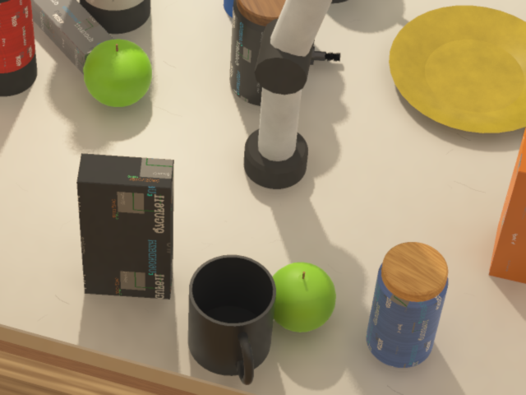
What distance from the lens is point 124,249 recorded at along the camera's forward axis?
152.7 centimetres

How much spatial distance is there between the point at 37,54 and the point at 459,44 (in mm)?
517

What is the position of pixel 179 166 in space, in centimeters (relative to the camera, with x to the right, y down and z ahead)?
(-9.5, -3.5, 170.9)

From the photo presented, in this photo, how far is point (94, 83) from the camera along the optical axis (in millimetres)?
1716

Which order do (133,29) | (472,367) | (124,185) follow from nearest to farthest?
(124,185), (472,367), (133,29)

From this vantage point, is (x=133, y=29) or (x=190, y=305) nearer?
(x=190, y=305)

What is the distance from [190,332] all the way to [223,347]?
0.158 feet

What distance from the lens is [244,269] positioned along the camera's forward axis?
153.3cm

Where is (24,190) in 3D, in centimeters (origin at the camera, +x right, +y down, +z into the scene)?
(-26.7, -0.8, 167.5)

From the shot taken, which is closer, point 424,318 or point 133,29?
point 424,318

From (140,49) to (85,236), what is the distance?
0.307 meters

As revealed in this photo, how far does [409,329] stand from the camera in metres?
1.492

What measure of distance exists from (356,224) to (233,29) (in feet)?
0.863

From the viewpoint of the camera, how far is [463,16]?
73.46 inches

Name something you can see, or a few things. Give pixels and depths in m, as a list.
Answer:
- plate [463, 67]: 1.825 m
- box [126, 225]: 1.495 m

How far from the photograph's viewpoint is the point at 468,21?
186.4 centimetres

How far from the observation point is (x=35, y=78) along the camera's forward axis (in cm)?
178.0

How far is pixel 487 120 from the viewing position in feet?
5.783
